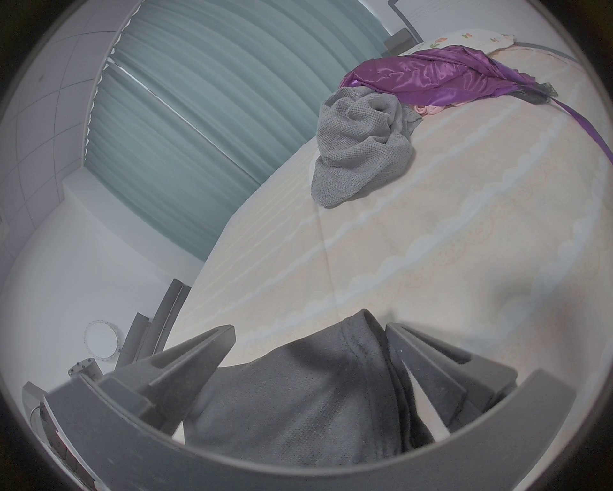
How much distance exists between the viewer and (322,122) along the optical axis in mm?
199

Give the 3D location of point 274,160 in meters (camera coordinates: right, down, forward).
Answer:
(-0.275, -0.741, 1.340)

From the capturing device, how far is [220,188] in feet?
4.955

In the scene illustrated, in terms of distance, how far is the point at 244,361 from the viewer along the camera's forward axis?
17.6cm

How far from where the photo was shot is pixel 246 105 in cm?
102.1

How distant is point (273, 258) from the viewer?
28.4 cm

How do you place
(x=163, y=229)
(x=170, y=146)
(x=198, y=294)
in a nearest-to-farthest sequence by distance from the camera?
1. (x=198, y=294)
2. (x=170, y=146)
3. (x=163, y=229)

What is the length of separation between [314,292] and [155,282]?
258.5 cm

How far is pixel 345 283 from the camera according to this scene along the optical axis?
148mm

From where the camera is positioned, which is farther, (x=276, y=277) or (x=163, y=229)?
(x=163, y=229)

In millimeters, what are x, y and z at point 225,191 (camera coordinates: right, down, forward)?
(-822, -553, 1534)

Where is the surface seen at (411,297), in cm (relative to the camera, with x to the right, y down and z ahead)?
(7.2, 3.5, 9.9)

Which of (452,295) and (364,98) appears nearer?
(452,295)

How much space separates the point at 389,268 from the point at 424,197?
0.080 metres

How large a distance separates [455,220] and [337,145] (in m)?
0.170

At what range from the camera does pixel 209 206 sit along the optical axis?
5.428 ft

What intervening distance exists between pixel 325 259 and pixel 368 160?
0.127 metres

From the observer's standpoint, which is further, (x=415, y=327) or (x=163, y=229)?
(x=163, y=229)

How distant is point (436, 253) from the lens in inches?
3.98

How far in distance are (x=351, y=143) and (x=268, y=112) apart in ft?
4.329

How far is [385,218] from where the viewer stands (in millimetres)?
157

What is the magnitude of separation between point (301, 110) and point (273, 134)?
0.298m

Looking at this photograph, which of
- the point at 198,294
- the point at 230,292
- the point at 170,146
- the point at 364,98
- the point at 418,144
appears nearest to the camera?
the point at 364,98
